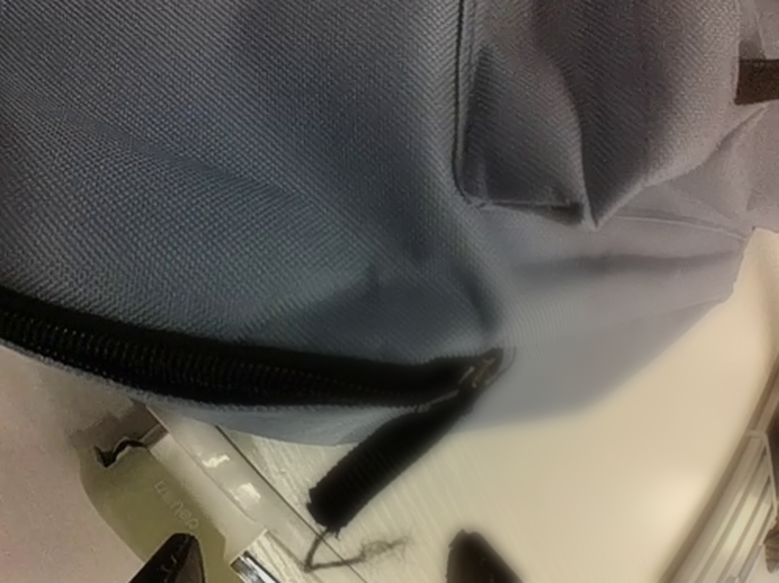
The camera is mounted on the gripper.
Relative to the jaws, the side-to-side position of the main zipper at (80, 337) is 0.05 m to the left.
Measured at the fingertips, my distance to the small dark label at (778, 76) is 0.14 m.
